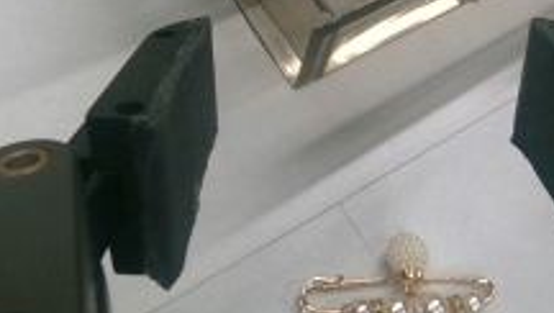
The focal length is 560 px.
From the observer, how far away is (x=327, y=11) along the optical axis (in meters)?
0.127

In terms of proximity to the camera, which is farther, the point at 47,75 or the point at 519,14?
the point at 519,14

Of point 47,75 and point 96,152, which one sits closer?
point 96,152

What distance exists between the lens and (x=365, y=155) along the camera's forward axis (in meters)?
0.177

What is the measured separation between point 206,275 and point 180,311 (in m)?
0.011

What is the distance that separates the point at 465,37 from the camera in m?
0.200

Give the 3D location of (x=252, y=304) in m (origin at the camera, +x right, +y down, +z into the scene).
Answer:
(-0.006, 0.040, 0.155)

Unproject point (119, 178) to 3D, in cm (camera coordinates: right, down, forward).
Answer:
(-2.2, 0.3, 8.2)

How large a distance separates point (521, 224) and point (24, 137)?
153mm

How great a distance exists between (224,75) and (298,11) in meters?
0.057

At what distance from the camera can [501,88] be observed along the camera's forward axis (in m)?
0.192

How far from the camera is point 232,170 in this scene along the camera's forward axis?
0.562 feet

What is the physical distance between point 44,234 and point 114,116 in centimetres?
2.0

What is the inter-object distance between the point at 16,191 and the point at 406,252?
112 mm

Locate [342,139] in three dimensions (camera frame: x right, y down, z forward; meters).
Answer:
(0.021, -0.006, 0.178)

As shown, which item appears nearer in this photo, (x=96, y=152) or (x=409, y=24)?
(x=96, y=152)

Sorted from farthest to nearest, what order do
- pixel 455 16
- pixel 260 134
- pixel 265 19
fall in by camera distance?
pixel 455 16, pixel 260 134, pixel 265 19

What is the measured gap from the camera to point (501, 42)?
0.201 meters

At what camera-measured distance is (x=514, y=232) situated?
168 mm

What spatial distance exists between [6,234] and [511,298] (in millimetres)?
141

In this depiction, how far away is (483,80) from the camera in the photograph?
192 mm

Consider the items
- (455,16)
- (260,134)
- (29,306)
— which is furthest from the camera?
(455,16)

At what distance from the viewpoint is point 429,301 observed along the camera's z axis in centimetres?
15.1
